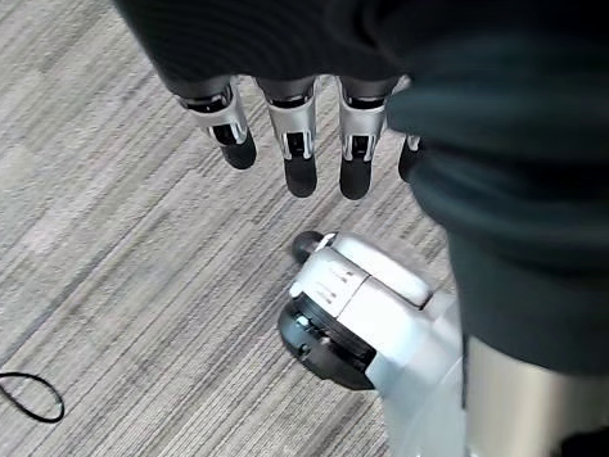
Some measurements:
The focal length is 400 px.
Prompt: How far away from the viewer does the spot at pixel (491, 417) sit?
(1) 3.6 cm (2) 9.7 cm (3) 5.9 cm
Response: 2

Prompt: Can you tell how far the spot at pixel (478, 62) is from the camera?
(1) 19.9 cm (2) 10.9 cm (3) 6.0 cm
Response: 3

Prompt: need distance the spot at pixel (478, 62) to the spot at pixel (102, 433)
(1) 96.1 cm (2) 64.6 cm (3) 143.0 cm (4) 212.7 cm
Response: 2

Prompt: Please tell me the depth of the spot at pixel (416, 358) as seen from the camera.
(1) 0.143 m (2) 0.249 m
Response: 2

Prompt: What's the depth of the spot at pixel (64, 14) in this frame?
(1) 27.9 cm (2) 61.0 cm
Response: 2

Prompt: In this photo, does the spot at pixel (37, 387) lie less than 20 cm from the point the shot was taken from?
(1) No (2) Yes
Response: 1

